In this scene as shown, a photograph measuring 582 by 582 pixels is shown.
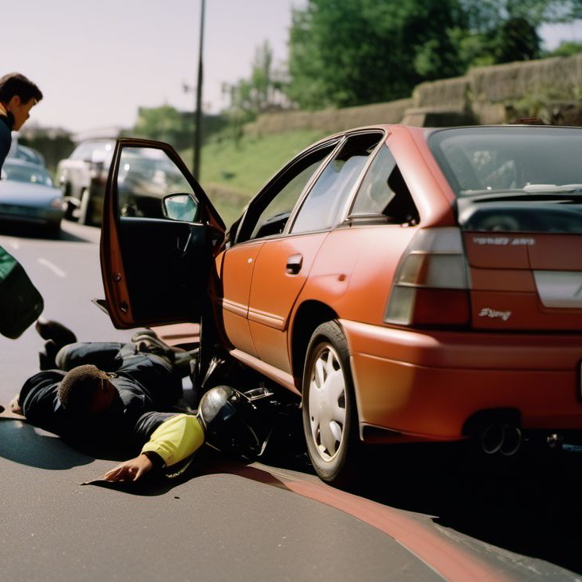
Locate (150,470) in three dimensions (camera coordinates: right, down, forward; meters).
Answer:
(-0.63, 0.80, 4.52)

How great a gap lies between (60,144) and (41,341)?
2265 inches

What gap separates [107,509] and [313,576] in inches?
42.9

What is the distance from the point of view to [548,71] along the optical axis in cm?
1887

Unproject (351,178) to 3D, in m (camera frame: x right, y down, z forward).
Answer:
(0.28, -0.53, 4.82)

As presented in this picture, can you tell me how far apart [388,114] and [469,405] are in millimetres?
25837

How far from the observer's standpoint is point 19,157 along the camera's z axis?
24.0 m

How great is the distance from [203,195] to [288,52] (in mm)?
43199

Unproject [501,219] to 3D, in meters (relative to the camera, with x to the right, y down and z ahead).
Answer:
(0.78, -0.26, 3.81)

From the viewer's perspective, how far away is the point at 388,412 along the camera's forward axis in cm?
391

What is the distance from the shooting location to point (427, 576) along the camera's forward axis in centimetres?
350

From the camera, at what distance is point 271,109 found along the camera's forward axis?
6712cm

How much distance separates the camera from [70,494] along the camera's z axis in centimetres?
438

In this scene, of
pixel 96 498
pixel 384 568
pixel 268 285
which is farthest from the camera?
pixel 268 285

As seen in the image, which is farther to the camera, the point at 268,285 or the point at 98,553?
the point at 268,285

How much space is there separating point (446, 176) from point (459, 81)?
19.6 meters

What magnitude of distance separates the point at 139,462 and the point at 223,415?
1.75 ft

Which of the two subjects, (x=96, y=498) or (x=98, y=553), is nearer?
(x=98, y=553)

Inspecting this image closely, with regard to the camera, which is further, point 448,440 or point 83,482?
point 83,482

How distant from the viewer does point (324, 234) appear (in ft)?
15.4

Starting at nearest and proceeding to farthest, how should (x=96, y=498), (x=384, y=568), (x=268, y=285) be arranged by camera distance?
(x=384, y=568) → (x=96, y=498) → (x=268, y=285)

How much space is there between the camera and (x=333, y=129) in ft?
115

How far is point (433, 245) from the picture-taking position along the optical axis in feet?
12.5
